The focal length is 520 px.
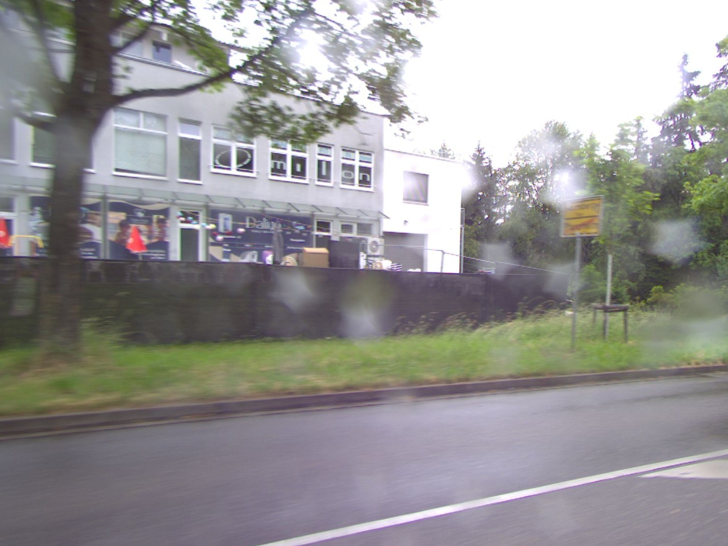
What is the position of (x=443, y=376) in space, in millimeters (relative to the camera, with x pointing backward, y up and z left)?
(-7426, -1450, -1164)

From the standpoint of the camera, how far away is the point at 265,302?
42.6 feet

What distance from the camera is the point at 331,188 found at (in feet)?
85.2

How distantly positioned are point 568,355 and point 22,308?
1057 centimetres

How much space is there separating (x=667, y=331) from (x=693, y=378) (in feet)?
18.7

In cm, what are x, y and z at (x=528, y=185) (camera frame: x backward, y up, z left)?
(-6185, 1037, -2025)

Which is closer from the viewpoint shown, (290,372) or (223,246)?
(290,372)

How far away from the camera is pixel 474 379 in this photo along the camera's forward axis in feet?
24.5

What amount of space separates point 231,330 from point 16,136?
507 inches

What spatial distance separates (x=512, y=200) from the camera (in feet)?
210

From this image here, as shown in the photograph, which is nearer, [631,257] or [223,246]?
[223,246]

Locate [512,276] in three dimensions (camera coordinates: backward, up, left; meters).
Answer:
(-16.14, -0.09, -4.77)

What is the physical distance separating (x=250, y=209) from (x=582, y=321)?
16473 millimetres

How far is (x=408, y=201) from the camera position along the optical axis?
30771mm

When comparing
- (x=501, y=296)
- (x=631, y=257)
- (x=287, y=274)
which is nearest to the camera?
(x=287, y=274)

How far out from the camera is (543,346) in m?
9.47

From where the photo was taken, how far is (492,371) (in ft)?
25.3

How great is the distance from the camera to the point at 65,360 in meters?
7.15

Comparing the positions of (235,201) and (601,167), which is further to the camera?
(235,201)

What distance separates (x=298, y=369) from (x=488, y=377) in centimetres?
277

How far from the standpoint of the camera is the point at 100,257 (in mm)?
11449

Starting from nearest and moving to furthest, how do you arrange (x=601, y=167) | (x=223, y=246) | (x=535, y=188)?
(x=601, y=167) < (x=223, y=246) < (x=535, y=188)

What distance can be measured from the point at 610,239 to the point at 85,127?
9988mm
